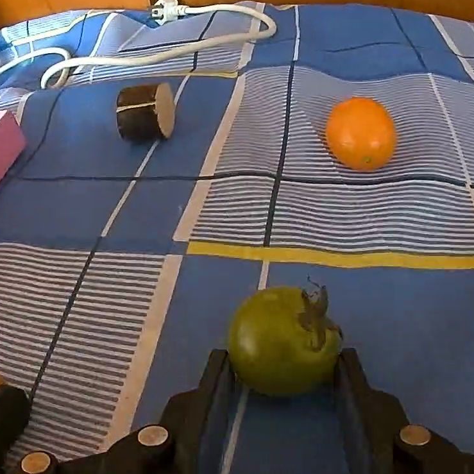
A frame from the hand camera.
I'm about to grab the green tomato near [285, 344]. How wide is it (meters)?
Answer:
About 0.032 m, judging by the image.
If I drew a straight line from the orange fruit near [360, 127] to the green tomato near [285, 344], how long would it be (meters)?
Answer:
About 0.113 m.
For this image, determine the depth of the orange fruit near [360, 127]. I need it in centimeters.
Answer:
Its depth is about 17.2 cm.
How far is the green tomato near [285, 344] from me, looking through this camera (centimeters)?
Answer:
It's roughly 10.4 cm from the lens.
